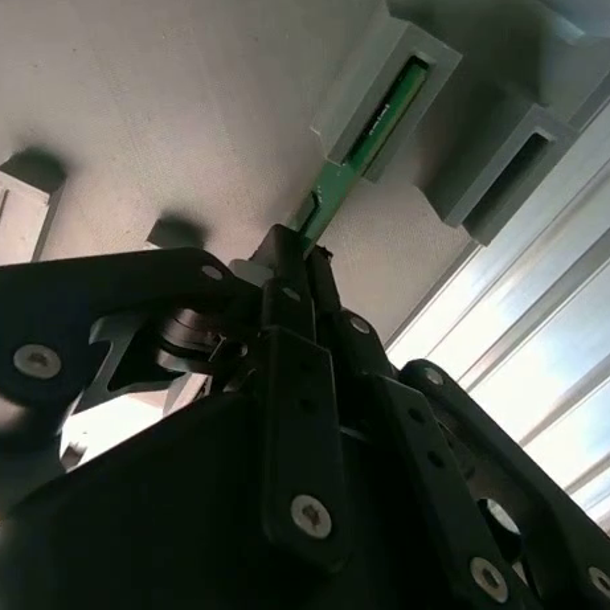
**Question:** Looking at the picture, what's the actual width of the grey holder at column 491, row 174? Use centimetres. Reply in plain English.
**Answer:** 2.3 cm, roughly.

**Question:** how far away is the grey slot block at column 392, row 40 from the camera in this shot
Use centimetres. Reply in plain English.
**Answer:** Depth: 12.0 cm.

